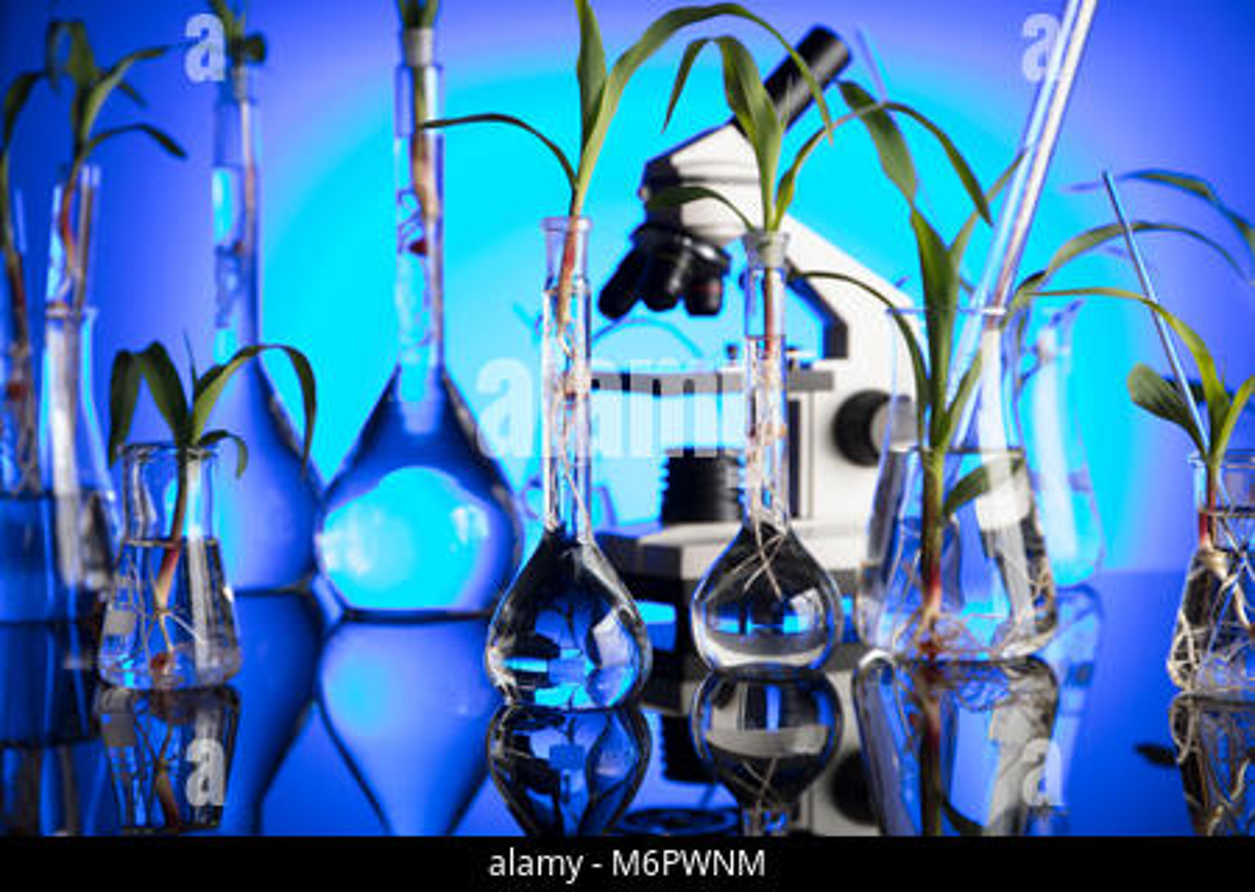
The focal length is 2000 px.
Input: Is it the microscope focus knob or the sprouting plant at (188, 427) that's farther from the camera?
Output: microscope focus knob
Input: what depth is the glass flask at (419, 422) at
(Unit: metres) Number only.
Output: 1.004
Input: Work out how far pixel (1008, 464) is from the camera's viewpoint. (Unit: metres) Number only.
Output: 0.911
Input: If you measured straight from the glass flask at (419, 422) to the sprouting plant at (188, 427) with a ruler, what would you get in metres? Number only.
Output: 0.150
